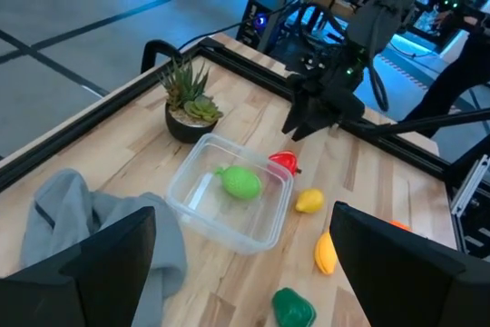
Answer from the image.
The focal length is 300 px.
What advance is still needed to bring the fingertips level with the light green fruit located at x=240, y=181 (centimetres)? 35.3 centimetres
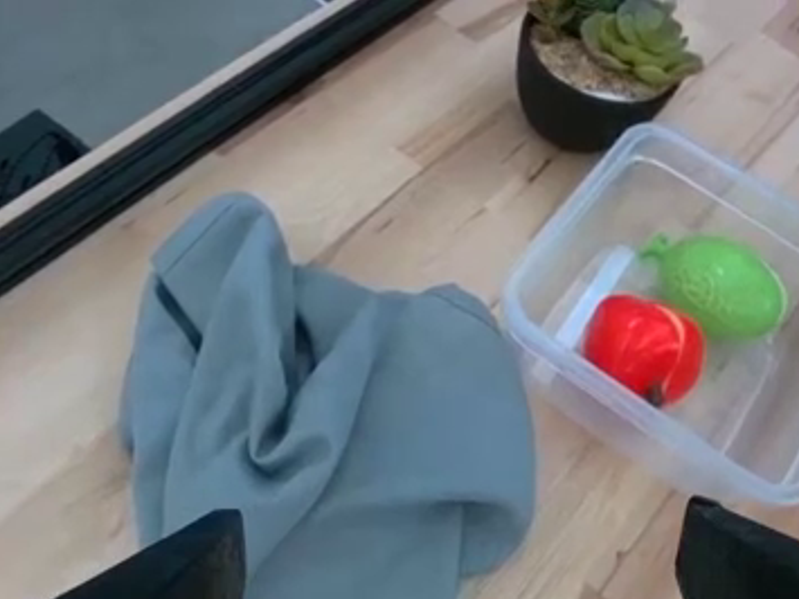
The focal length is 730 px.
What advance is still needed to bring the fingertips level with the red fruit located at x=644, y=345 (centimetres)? 24.7 centimetres
